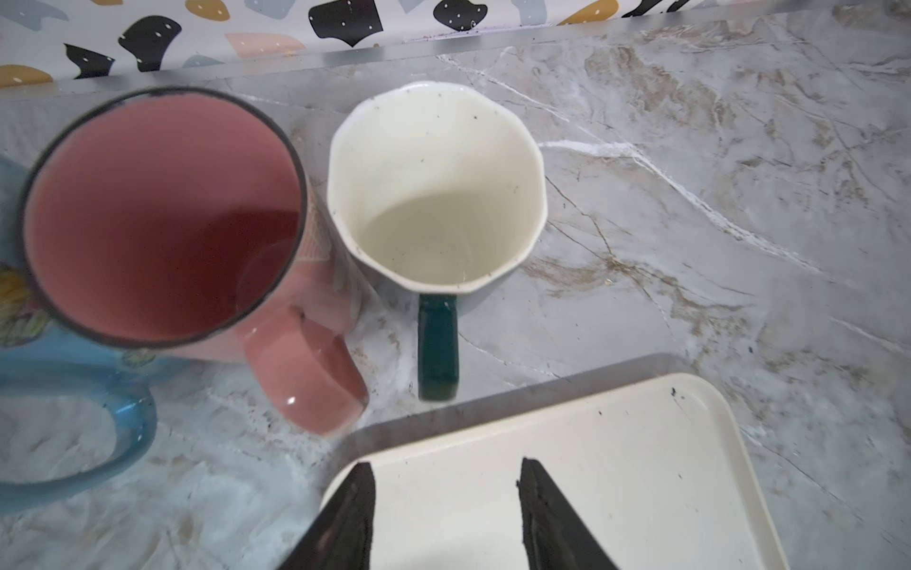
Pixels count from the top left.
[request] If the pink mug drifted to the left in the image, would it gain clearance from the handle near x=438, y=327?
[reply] Yes.
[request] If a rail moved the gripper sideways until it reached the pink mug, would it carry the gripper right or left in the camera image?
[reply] Left.
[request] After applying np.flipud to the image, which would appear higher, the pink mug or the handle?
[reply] The handle.
